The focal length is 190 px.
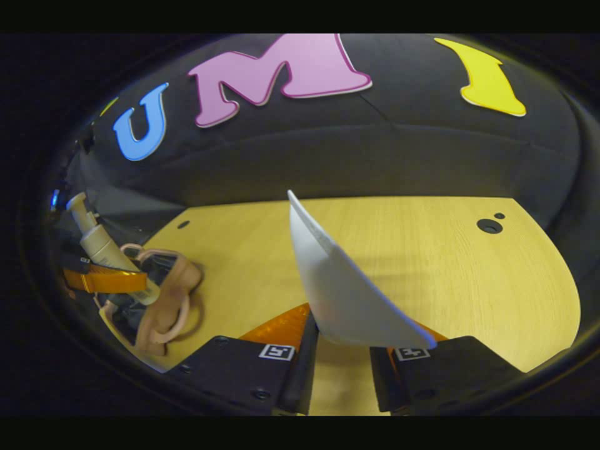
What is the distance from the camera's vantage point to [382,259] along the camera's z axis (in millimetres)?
258

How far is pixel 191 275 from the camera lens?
29.2cm

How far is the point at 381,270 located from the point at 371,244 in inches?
2.51

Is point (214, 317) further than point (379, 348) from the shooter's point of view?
Yes

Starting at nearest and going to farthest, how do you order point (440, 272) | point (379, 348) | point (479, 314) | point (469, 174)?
point (379, 348) < point (479, 314) < point (440, 272) < point (469, 174)

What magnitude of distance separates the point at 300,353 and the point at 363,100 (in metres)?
0.407

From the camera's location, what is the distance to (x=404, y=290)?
202mm

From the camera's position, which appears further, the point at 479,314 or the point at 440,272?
the point at 440,272

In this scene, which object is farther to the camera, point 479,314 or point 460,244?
point 460,244

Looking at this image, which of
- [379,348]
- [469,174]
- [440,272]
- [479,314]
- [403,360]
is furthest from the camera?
[469,174]

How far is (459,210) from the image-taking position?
0.291 m

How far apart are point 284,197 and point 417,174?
1.135 ft

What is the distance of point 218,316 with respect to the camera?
0.799 feet

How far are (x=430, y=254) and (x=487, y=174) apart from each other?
308mm

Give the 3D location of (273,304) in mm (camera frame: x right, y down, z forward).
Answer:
(-43, 124, 245)

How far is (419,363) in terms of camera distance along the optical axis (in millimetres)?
46

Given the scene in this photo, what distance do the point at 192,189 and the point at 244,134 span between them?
1.102 feet

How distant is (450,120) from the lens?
0.701 feet

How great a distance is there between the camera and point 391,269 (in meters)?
0.237

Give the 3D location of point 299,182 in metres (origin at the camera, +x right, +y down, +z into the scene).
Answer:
(-0.004, -0.121, 0.463)

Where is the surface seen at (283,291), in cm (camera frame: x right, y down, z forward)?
(-2.8, 10.8, 26.0)

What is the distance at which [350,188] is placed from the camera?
1.432 ft

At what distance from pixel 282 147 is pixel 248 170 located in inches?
5.08
